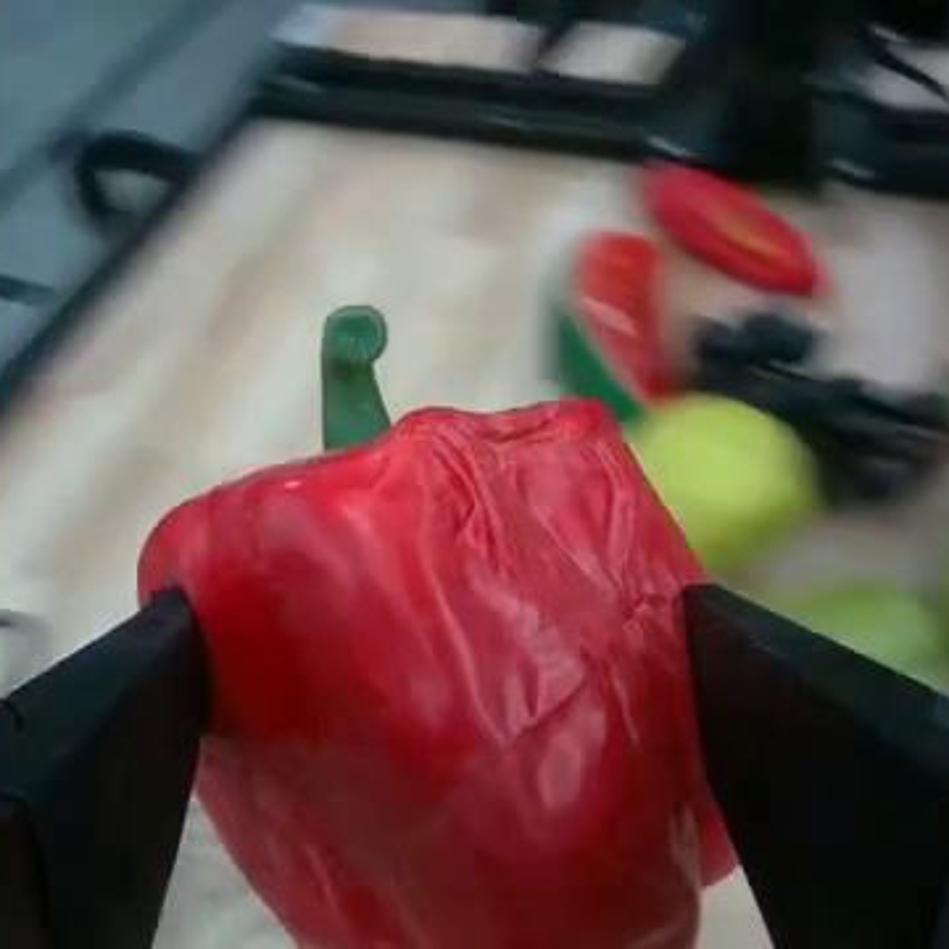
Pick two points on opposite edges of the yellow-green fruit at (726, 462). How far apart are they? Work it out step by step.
Real size ≈ 7.0 cm
Endpoints: (685, 396), (776, 541)
Size in the image = sqrt((776 - 685)^2 + (541 - 396)^2) = 171 px
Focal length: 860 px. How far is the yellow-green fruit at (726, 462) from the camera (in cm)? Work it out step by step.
Distance from the camera = focal length * real size / size in the image = 860 * 7.0 / 171 = 35.2 cm
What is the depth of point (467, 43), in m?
0.71
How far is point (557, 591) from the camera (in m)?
0.09
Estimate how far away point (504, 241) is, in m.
0.54
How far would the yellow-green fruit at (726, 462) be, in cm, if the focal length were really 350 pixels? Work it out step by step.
Distance from the camera = focal length * real size / size in the image = 350 * 7.0 / 171 = 14.3 cm
